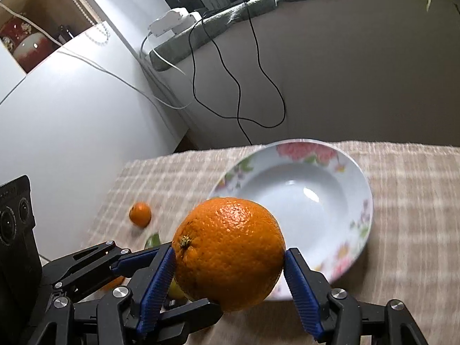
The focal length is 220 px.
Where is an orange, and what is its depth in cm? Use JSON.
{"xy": [229, 251], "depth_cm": 10.4}
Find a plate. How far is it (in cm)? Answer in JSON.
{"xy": [313, 192], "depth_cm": 22.2}
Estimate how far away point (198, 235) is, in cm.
11.3
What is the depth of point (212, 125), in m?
0.70
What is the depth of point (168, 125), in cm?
69.7
